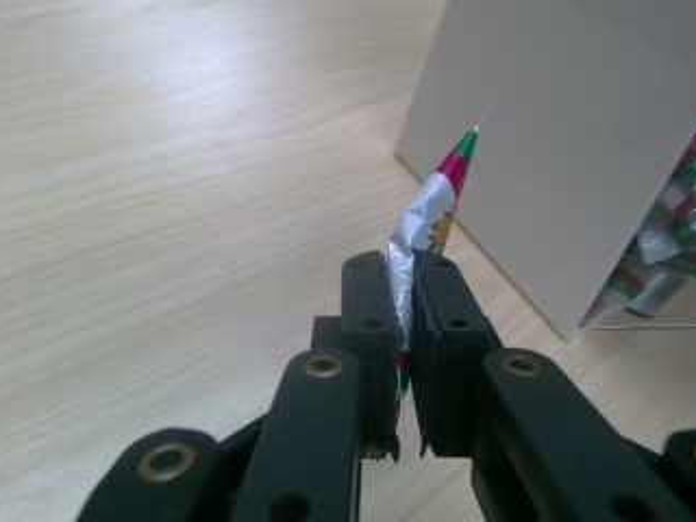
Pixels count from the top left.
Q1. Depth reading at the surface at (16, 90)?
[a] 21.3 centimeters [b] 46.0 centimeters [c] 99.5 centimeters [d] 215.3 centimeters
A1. a

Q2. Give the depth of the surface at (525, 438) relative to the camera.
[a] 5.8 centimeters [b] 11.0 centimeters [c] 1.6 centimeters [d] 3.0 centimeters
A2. a

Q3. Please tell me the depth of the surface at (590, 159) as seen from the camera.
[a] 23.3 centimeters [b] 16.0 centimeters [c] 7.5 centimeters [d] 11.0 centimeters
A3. b

